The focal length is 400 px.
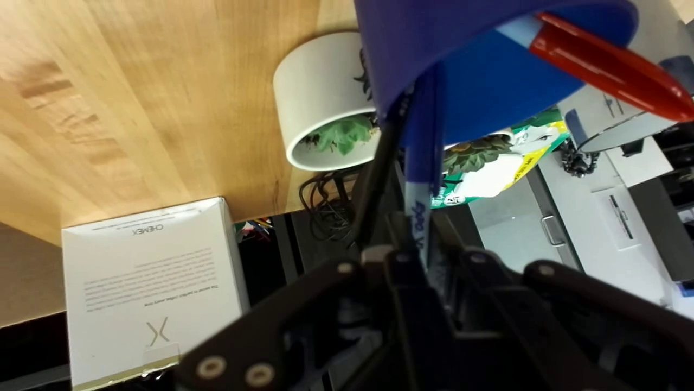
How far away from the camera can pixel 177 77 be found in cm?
22.2

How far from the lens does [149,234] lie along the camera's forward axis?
15.93 inches

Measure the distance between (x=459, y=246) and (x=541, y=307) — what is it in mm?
41

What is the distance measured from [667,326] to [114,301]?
1.371 ft

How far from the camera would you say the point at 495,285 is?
107 millimetres

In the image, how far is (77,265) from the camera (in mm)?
385

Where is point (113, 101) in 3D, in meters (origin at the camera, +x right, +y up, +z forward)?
(-0.134, 0.054, 0.227)

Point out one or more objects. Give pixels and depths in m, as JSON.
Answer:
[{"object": "white box", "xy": [152, 294], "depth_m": 0.386}, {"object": "black pen", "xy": [381, 163], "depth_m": 0.130}, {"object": "red pen", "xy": [607, 68], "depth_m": 0.125}]

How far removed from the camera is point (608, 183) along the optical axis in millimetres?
3981

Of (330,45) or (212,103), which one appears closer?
(330,45)

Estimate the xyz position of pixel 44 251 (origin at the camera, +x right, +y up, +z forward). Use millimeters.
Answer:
(-594, -110, 780)

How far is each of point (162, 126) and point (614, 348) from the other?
265mm

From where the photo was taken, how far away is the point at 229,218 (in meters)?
0.44

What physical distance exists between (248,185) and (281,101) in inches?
7.66

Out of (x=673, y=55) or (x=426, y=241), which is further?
(x=673, y=55)

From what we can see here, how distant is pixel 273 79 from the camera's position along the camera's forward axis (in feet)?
0.79

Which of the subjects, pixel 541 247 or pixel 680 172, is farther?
pixel 680 172

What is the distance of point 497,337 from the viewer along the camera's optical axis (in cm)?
9.3
